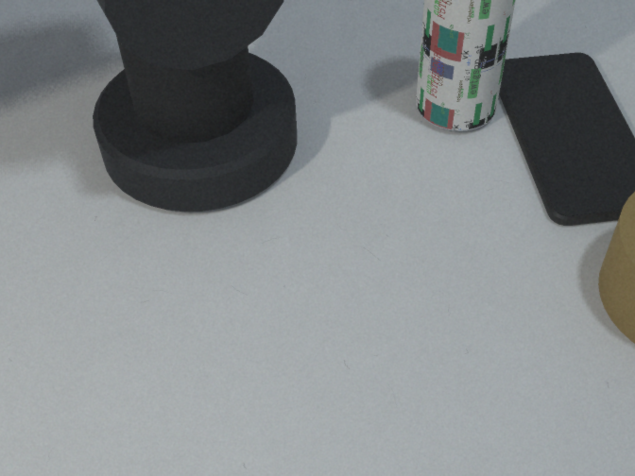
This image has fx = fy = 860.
Q1. Straight-line distance, the spot at (373, 391) to the phone at (573, 137)? Tell me briefly.
A1. About 0.220 m apart.

Q2. What's the depth to the spot at (377, 24)? Answer in a sentence.
A2. Its depth is about 0.629 m.

Q3. From the spot at (406, 191), how far is the spot at (377, 24)? Tell me briefly.
A3. approx 0.169 m

Q4. Does the spot at (292, 70) appear closer to the camera than the spot at (551, 180) in this picture? Reply YES or NO.
A4. NO

Q5. How far away from the viewer does the phone at (573, 137) sit? Tell me briefly.
A5. 0.536 m or so.

Q6. The spot at (539, 88) closer than the spot at (157, 94)? Reply YES or NO.
A6. NO

Q7. I'd like the distance from the camera to the spot at (373, 391). Tell me briefly.
A7. Around 0.432 m.

